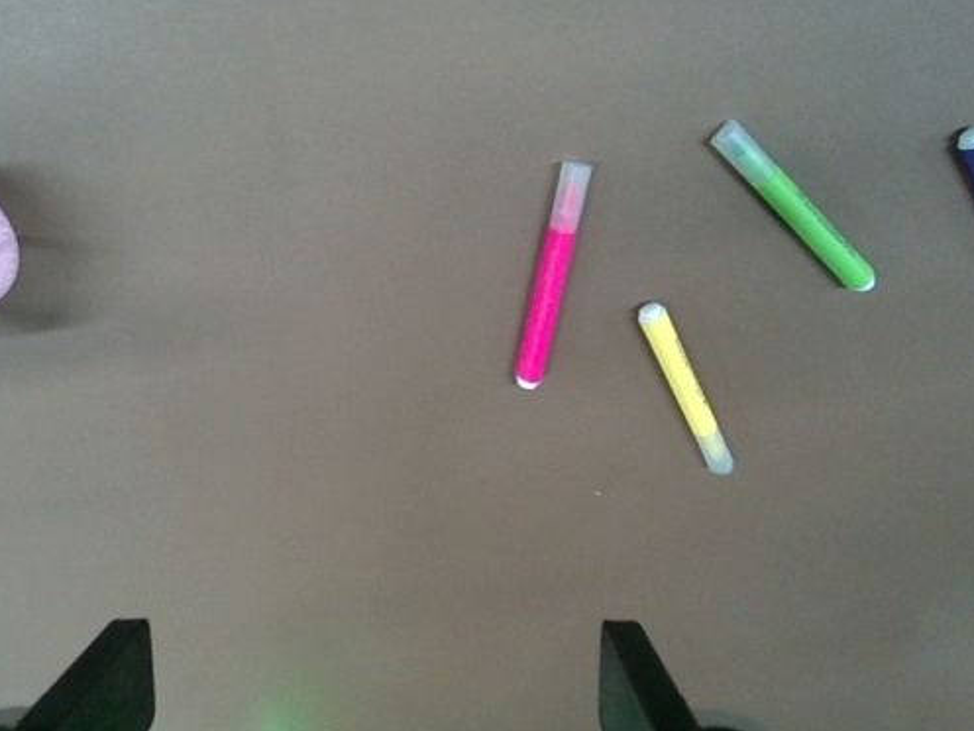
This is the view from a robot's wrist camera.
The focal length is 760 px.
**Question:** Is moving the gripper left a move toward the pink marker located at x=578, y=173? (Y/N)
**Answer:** N

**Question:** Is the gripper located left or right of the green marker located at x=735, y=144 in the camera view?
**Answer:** left

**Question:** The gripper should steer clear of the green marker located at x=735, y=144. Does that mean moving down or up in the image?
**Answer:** down

